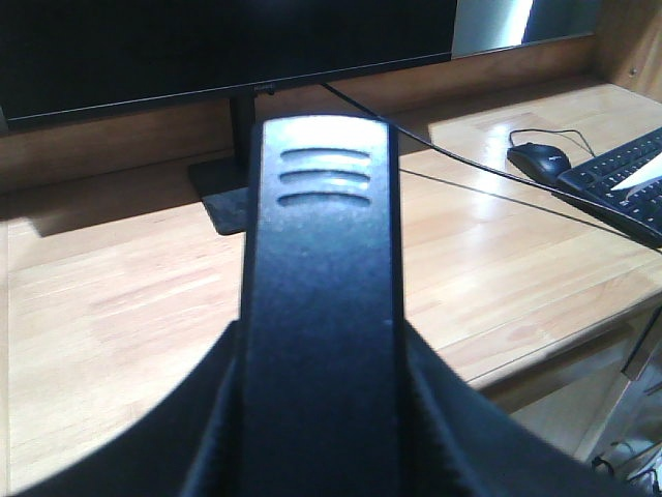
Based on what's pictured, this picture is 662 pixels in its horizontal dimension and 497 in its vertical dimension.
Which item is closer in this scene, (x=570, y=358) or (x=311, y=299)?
(x=311, y=299)

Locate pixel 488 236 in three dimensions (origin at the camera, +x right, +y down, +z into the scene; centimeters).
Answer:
(21.4, 1.4, 64.4)

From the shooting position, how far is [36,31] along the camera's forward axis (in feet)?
1.59

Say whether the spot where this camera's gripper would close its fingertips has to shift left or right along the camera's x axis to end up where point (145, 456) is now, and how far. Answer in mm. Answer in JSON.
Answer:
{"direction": "left", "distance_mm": 23}

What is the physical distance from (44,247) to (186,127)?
0.893 ft

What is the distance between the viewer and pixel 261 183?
0.11 meters

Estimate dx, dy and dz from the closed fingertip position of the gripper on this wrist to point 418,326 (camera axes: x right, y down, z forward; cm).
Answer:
(10.1, 7.3, 39.9)

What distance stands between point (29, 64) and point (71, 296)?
9.36 inches

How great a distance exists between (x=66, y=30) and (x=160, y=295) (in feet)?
0.92

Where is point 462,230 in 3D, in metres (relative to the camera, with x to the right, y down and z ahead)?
(0.184, 0.007, 0.654)

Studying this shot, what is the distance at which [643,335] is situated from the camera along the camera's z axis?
713mm

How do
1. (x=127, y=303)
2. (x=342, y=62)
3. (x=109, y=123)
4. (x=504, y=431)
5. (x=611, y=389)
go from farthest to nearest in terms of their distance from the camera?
(x=611, y=389) > (x=109, y=123) > (x=342, y=62) > (x=127, y=303) > (x=504, y=431)

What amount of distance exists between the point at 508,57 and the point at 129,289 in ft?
2.75

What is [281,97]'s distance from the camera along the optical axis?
0.83 metres

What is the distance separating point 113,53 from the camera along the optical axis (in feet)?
1.72

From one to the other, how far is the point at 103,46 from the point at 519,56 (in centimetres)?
81.3

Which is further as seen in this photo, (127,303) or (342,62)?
(342,62)

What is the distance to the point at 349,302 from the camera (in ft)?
0.32

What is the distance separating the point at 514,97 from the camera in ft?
3.32

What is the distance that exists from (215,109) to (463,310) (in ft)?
1.57

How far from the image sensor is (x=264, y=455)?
8.5cm

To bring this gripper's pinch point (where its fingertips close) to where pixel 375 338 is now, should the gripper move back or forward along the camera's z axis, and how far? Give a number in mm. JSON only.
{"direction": "back", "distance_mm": 25}

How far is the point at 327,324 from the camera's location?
9.6 cm

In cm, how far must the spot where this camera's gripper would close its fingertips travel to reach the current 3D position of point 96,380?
40.9

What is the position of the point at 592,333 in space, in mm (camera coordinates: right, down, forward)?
(281, 112, 530)

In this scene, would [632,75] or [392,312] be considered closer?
[392,312]

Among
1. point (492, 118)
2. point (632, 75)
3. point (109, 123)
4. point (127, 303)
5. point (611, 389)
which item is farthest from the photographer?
point (632, 75)
